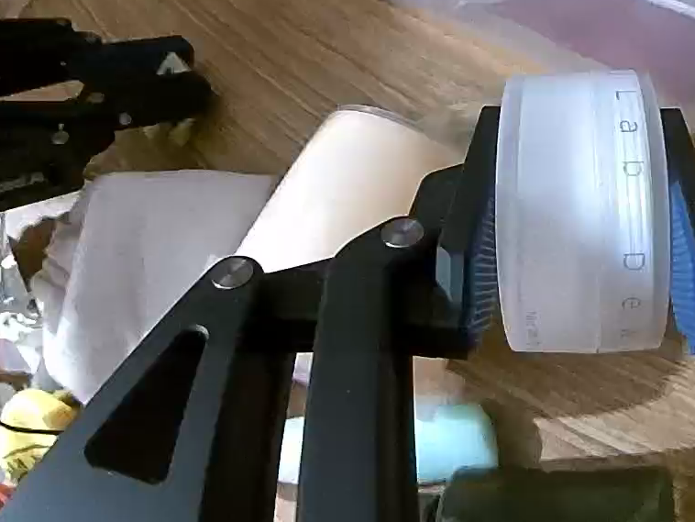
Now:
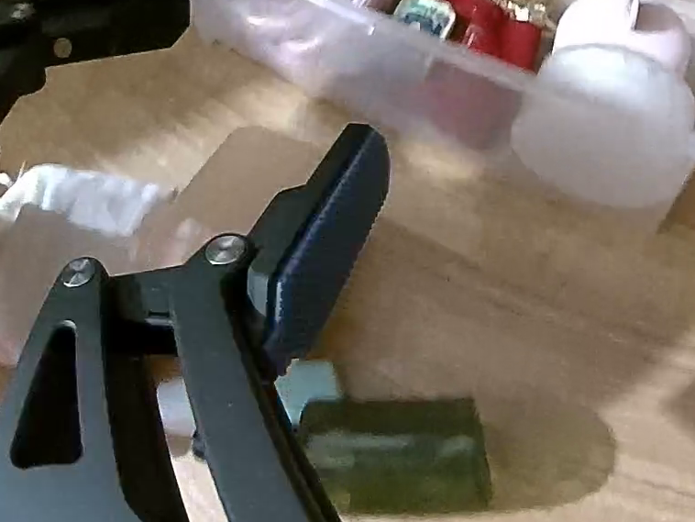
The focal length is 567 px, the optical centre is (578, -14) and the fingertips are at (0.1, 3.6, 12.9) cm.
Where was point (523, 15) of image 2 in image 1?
out of view
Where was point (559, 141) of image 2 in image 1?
out of view
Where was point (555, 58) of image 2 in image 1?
out of view
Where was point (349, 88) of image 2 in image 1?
[494, 19]
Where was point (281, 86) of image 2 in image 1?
[403, 21]
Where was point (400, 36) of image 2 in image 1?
out of view
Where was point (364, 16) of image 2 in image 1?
out of view
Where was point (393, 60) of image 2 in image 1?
out of view
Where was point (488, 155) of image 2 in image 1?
[692, 109]
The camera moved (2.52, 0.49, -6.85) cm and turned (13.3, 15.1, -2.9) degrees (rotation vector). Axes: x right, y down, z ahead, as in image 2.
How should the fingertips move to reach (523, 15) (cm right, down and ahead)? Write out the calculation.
Match in image 1: out of view, so can't triangulate
Estimated depth ≈ 27.7 cm
Right of the camera = (x - centre x) * depth / focal length = (523 - 578) * 27.7 / 567 = -2.7 cm
Down from the camera = (y - centre y) * depth / focal length = (15 - (-14)) * 27.7 / 567 = 1.4 cm
Offset = (right, down, depth) - fingertips = (-2.7, 1.4, 27.7) - (0.1, 3.6, 12.9) = (-2.8, -2.2, 14.8) cm
Between the fingers? no
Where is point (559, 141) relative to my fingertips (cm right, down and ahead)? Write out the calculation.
Match in image 1: out of view, so can't triangulate
Estimated depth ≈ 18.7 cm
Right of the camera = (x - centre x) * depth / focal length = (559 - 578) * 18.7 / 567 = -0.6 cm
Down from the camera = (y - centre y) * depth / focal length = (141 - (-14)) * 18.7 / 567 = 5.1 cm
Offset = (right, down, depth) - fingertips = (-0.6, 5.1, 18.7) - (0.1, 3.6, 12.9) = (-0.7, 1.5, 5.8) cm
Between the fingers? no
